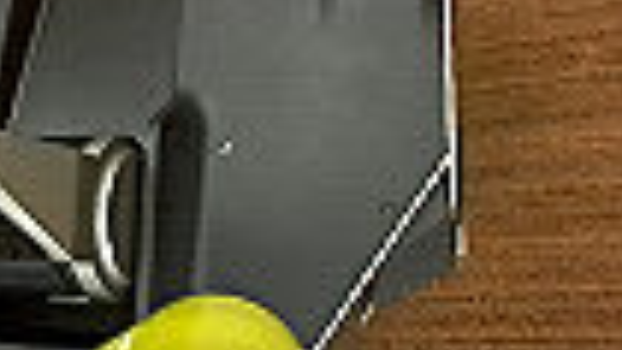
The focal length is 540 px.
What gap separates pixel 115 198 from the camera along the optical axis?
1.181ft

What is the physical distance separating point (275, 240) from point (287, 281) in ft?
0.109

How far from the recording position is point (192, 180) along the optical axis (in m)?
0.427

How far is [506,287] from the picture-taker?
674 millimetres

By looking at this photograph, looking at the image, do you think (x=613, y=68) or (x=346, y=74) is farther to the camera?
(x=613, y=68)

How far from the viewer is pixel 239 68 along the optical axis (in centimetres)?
45.8

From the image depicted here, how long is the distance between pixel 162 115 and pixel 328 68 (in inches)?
5.54

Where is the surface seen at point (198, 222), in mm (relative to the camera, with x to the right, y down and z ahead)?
(-90, 38, 419)

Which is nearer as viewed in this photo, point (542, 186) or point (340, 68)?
point (340, 68)

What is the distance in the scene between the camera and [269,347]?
0.473 feet

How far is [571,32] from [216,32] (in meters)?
0.455

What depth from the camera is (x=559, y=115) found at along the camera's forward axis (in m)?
0.686

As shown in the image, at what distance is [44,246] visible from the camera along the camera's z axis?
1.044 feet

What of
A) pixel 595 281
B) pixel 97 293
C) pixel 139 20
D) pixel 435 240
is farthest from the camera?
pixel 595 281

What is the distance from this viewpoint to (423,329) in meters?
0.679

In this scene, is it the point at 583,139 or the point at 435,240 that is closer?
the point at 435,240

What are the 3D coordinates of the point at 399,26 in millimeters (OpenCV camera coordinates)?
(70, -119, 453)

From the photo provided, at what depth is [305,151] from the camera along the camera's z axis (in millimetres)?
432

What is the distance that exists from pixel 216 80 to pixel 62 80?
0.608ft

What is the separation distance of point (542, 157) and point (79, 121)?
0.532 metres

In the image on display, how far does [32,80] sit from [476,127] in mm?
515

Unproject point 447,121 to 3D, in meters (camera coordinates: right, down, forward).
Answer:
(0.102, -0.040, 0.426)

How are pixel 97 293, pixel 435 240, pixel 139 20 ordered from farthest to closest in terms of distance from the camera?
pixel 139 20, pixel 435 240, pixel 97 293
